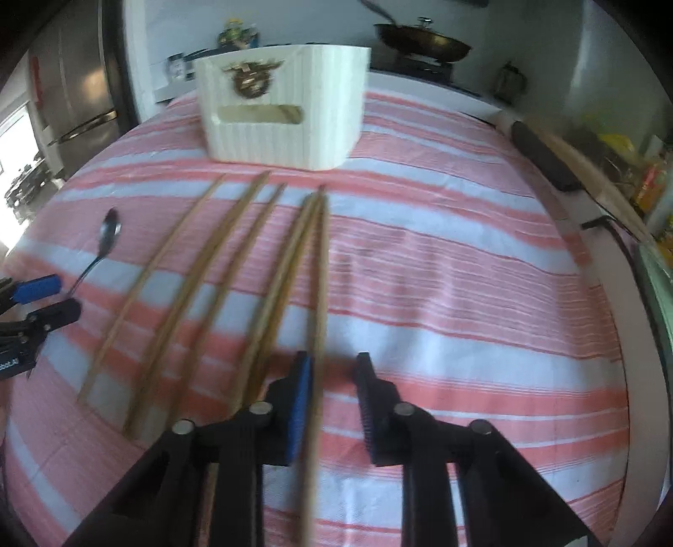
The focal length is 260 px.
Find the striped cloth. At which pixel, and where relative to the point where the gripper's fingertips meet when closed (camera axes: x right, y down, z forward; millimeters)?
(462,273), offset (91, -49, 37)

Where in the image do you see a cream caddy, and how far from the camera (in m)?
(286, 122), 0.192 m

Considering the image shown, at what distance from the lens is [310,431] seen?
0.107 m

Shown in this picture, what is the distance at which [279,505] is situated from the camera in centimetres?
8.4

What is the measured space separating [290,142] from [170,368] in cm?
20.7

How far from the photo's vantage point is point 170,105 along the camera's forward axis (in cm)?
47.8

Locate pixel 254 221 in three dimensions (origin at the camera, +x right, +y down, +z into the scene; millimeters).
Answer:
(-59, -52, 184)

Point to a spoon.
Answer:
(107, 235)

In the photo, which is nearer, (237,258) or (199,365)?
(199,365)

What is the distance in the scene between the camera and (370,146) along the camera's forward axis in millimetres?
269

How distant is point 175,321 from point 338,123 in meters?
0.205

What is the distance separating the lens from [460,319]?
0.474ft

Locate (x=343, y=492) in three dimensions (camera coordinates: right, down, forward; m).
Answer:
(0.005, 0.090, 0.090)

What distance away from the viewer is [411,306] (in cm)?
14.8

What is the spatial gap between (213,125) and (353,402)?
27.5 centimetres

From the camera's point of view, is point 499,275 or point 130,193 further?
point 130,193

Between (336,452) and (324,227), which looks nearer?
(336,452)

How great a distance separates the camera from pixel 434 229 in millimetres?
189

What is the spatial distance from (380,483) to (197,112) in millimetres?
614

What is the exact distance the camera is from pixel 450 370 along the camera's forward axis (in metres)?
0.126
